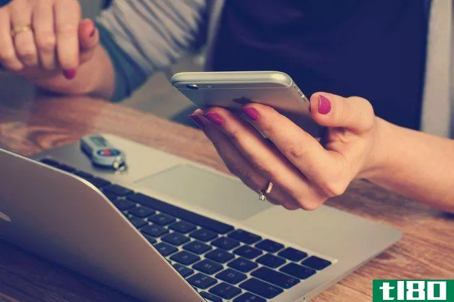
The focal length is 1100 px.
Distance of the smartphone at pixel (x=249, y=93) from the lens?
1: 29.4 cm
2: 14.4 cm
3: 60.2 cm
4: 7.0 cm
Answer: 3: 60.2 cm
How far into the scene is point (x=334, y=210), counting from the camera?
1: 72.0 cm
2: 154.4 cm
Answer: 1: 72.0 cm
Find the distance between the spacebar key at pixel (x=181, y=213) and the camera.
1: 132.2 cm
2: 253.0 cm
3: 69.1 cm
Answer: 3: 69.1 cm
Please report the distance between the lens and point (x=15, y=26).
1: 23.4 cm
2: 85.9 cm
3: 55.7 cm
4: 36.1 cm
Answer: 2: 85.9 cm
Find the distance between point (x=442, y=72) and the camera.
1: 40.7 cm
2: 87.0 cm
3: 186.1 cm
Answer: 2: 87.0 cm
